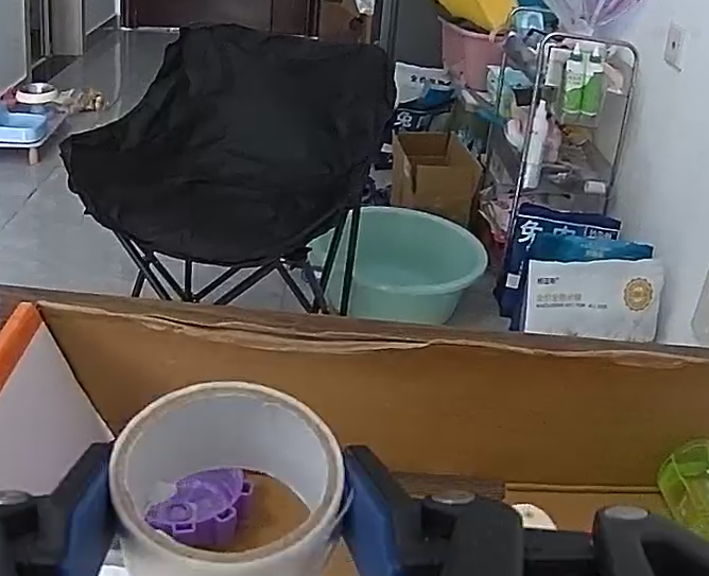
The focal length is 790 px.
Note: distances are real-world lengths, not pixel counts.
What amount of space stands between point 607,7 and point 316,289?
1079 mm

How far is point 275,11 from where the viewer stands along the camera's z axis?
13.843 ft

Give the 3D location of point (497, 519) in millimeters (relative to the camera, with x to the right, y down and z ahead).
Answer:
(19, 30, 100)

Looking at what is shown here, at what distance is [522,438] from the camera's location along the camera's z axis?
0.985ft

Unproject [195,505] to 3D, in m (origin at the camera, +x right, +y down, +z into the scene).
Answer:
(-0.053, 0.074, 0.259)

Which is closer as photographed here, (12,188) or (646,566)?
(646,566)

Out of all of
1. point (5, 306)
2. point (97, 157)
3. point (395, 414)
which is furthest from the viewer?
point (97, 157)

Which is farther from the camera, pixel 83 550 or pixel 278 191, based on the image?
pixel 278 191

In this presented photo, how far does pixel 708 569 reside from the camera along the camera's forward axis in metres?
0.086

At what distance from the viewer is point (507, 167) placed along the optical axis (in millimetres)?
1947

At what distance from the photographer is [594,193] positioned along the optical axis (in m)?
1.848

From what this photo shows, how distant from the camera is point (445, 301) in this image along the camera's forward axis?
5.517 ft

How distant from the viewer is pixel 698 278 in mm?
1411

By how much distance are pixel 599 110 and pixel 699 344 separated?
0.574 meters

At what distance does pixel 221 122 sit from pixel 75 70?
2.145 meters

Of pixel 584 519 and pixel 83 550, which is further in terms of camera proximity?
pixel 584 519

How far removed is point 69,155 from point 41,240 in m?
0.825

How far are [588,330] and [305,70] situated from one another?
28.82 inches

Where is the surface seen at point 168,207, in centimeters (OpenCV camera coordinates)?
(-31.4, -13.7, 131.6)

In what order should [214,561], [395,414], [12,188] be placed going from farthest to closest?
[12,188] > [395,414] > [214,561]

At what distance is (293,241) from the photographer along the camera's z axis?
1.251m

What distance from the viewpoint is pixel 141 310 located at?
281mm

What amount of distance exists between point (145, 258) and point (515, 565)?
4.181 feet
